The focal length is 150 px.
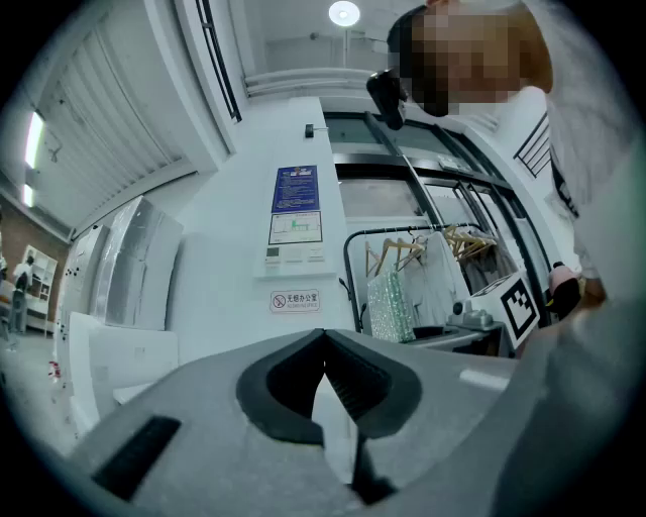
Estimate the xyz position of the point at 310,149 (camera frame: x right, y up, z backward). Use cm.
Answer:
(-11.6, 92.9, -117.5)

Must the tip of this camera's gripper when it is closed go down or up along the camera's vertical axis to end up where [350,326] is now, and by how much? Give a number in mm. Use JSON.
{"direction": "down", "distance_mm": 273}

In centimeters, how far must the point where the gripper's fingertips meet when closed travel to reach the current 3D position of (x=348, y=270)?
65.1

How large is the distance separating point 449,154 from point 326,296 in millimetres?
3581

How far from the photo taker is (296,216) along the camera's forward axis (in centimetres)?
88.1

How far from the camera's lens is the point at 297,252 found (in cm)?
78.6

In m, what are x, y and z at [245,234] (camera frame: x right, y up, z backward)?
(-0.479, 0.131, -0.875)

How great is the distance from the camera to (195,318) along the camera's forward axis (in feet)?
2.207

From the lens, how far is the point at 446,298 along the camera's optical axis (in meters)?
0.530

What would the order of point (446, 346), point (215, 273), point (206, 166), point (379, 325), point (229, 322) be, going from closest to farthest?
point (446, 346) → point (379, 325) → point (229, 322) → point (215, 273) → point (206, 166)

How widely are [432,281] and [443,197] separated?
1481 millimetres

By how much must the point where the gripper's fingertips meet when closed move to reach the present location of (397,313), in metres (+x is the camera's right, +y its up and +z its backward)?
(0.062, -0.002, -0.023)

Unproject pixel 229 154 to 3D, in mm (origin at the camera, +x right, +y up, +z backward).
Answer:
(-954, 1028, -1238)

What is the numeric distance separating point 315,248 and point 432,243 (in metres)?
0.577

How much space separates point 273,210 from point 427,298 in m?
1.010

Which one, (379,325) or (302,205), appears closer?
(379,325)

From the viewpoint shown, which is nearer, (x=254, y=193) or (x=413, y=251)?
(x=413, y=251)

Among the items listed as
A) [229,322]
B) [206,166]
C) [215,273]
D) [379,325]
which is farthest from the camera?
[206,166]

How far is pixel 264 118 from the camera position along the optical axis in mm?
1577

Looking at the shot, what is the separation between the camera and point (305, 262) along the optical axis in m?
0.766

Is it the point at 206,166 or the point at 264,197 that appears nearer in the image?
the point at 264,197

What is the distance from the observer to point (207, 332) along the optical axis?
2.130 ft

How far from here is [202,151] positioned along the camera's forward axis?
0.933m

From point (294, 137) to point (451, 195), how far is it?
6.409 ft

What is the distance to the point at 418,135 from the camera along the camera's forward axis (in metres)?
2.360

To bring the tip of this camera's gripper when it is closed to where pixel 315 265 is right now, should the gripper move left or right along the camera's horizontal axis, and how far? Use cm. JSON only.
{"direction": "left", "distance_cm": 4.9}

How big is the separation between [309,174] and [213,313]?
1.091 metres
